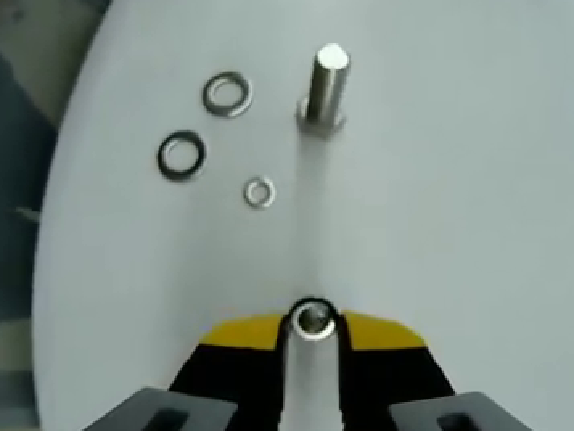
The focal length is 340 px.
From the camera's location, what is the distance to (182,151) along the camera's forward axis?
0.696 ft

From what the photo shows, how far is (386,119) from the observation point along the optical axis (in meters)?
0.217

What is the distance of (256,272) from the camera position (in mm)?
197

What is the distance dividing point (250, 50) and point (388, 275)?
184mm

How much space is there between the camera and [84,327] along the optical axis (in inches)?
7.37

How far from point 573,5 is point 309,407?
0.526 m

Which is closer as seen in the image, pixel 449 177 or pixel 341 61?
pixel 341 61

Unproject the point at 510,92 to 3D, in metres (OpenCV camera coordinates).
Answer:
(0.186, -0.096, 0.224)

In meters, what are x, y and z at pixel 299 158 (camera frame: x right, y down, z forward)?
(0.008, -0.036, 0.211)

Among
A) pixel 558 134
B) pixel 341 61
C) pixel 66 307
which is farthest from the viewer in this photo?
pixel 558 134

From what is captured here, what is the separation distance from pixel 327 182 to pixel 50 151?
226 mm

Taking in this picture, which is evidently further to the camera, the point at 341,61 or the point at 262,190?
the point at 262,190

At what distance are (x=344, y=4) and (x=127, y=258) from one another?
0.255 m

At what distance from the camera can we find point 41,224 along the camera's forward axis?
0.661 feet

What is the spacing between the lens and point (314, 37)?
232mm

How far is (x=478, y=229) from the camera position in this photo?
20.2cm

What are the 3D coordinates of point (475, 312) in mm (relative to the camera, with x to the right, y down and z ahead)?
(119, 67, 190)

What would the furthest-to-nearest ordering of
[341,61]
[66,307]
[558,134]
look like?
1. [558,134]
2. [66,307]
3. [341,61]

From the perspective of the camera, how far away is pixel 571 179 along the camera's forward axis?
209mm

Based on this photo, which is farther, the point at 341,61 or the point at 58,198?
the point at 58,198

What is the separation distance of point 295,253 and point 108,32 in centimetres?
24.2

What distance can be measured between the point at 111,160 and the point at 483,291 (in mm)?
264

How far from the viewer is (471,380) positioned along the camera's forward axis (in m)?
0.181
